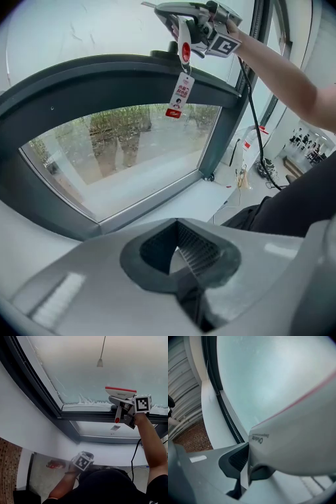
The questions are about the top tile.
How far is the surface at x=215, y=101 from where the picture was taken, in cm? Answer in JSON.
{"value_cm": 32.4}
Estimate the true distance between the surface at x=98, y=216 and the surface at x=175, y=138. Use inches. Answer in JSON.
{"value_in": 24.3}
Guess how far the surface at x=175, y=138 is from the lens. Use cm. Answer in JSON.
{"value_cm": 50.2}
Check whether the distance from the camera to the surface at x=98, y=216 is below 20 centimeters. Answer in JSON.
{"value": false}
